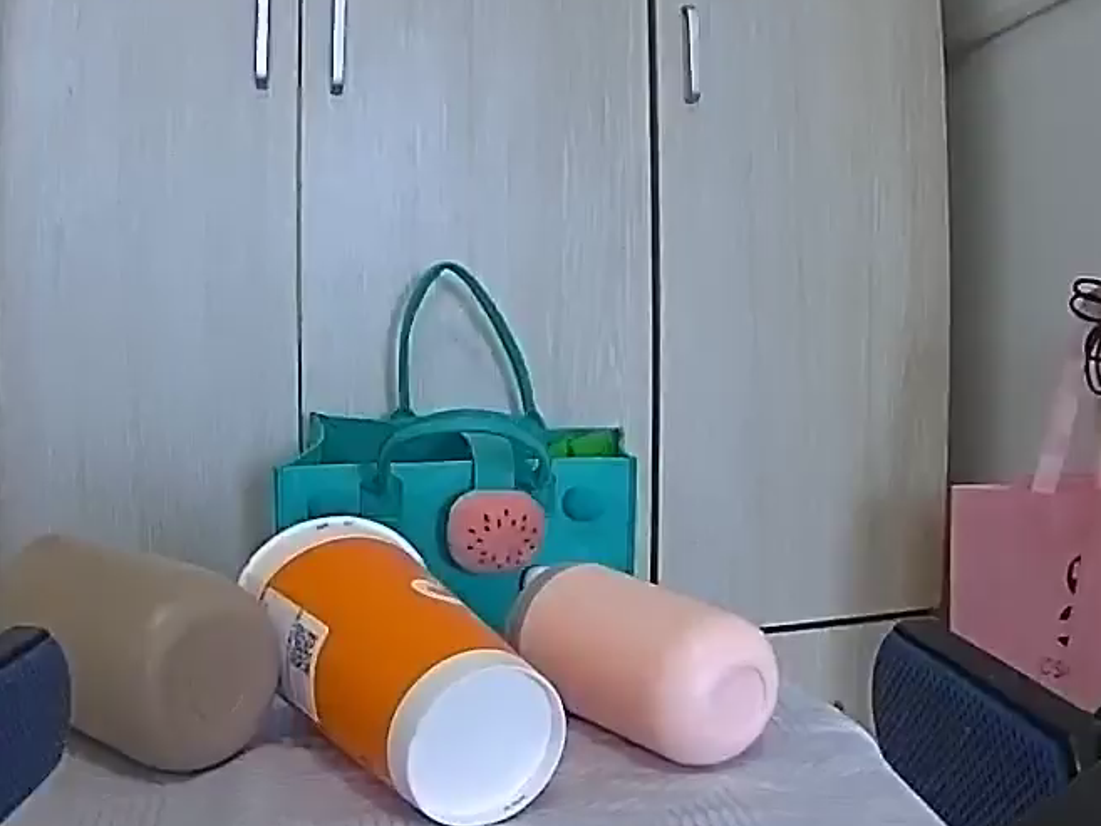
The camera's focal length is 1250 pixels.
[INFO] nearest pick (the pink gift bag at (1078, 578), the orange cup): the orange cup
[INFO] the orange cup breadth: 6.6cm
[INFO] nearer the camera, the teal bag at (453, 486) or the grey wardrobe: the teal bag
